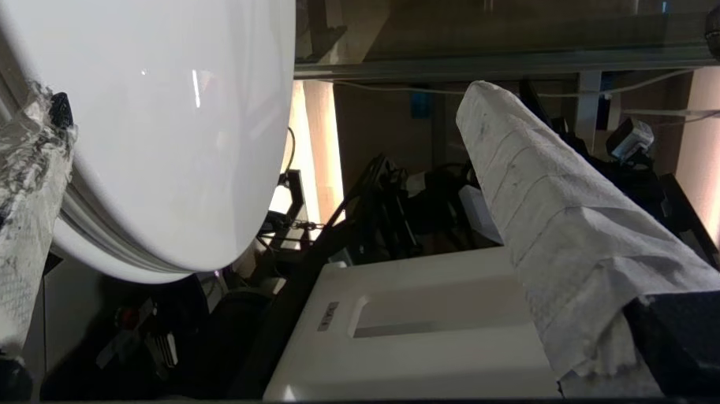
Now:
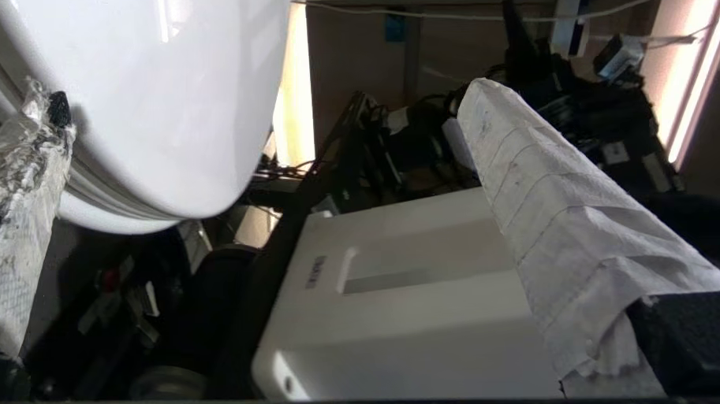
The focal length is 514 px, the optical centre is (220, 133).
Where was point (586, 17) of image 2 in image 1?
[613, 92]
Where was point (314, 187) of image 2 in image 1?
[331, 238]
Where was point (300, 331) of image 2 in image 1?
[311, 368]
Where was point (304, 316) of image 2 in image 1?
[313, 355]
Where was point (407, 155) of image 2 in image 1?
[423, 220]
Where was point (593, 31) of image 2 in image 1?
[623, 105]
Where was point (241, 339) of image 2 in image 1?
[255, 376]
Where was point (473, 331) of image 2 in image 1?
[465, 365]
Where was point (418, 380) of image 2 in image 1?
out of view
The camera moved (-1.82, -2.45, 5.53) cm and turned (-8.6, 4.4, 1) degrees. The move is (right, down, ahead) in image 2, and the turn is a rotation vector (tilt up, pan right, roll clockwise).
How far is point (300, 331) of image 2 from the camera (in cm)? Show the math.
Same point in image 1: (311, 368)
Lens distortion: small
Corrected for the turn = (311, 368) rotated by (8.6, -4.4, -1) degrees = (270, 277)
Shift in y = 277 - 331 = -54 px
Pixels from centre = 277 - 133 = 144 px
Depth = (focal length * move down - pixels from centre * move ahead) / shift = (514 * (-2.45) - 144 * 5.53) / (-54) = (-1259.3 - 796.32) / (-54) = -2055.62 / (-54) = 38.1 cm
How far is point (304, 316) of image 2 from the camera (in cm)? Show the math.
Same point in image 1: (313, 355)
Lens distortion: small
Corrected for the turn = (313, 355) rotated by (8.6, -4.4, -1) degrees = (272, 265)
Shift in y = 265 - 316 = -51 px
Pixels from centre = 265 - 133 = 132 px
Depth = (focal length * move down - pixels from centre * move ahead) / shift = (514 * (-2.45) - 132 * 5.53) / (-51) = (-1259.3 - 729.96) / (-51) = -1989.26 / (-51) = 39.0 cm
